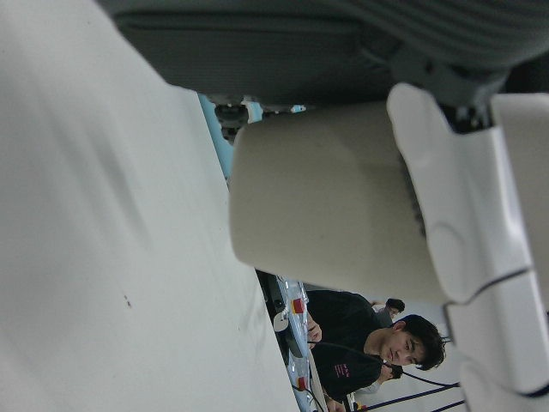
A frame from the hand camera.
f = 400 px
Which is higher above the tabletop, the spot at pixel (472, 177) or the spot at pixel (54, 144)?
spot at pixel (472, 177)
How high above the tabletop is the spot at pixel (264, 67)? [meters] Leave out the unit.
0.145
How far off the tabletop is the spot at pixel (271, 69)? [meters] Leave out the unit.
0.146
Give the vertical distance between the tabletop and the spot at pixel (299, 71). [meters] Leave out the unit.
0.152
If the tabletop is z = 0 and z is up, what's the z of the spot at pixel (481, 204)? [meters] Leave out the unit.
0.179
